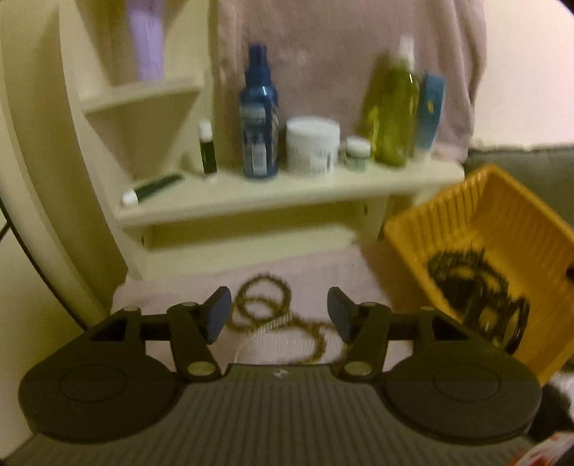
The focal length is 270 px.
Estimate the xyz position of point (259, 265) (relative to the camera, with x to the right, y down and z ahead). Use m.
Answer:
(-0.028, 0.046, 0.325)

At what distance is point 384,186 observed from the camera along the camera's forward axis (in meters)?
0.306

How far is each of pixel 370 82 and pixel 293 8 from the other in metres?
0.138

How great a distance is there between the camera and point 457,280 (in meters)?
0.262

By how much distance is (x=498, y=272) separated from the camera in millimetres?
253

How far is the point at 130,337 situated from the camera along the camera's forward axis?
0.067 meters

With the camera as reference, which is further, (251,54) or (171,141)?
(171,141)

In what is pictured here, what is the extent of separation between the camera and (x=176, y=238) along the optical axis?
1.218 ft

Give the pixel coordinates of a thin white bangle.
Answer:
(251, 337)

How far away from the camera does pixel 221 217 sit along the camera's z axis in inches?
15.77

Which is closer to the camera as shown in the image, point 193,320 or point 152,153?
point 193,320

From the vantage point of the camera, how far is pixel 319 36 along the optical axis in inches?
9.83

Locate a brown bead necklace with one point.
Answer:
(266, 308)

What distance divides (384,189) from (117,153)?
12.62 inches

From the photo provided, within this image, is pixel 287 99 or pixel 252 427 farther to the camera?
pixel 287 99

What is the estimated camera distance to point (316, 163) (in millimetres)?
290

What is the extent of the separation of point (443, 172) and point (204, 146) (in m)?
0.334

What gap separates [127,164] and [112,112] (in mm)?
75

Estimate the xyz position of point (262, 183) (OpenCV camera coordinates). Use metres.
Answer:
(-0.023, -0.050, 0.297)
